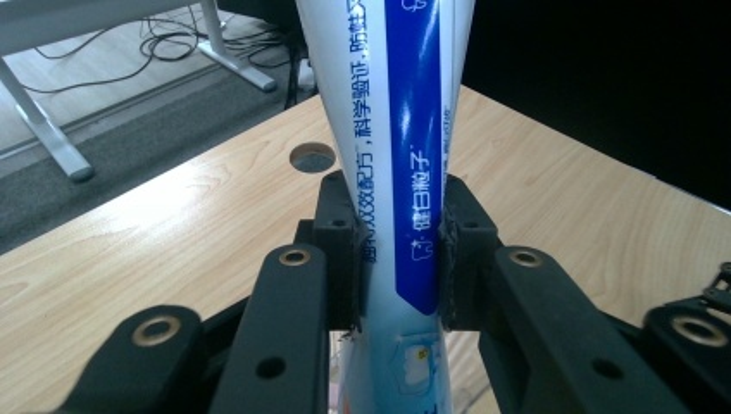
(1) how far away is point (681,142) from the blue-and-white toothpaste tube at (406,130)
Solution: 58.5 centimetres
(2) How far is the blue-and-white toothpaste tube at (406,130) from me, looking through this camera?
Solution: I'd estimate 8.0 centimetres.
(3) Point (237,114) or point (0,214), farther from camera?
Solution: Point (237,114), it's more distant.
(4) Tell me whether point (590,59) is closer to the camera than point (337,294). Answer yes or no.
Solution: no
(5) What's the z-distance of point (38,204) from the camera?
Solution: Somewhere near 106.8 centimetres.
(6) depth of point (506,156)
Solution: Roughly 42.1 centimetres from the viewpoint.
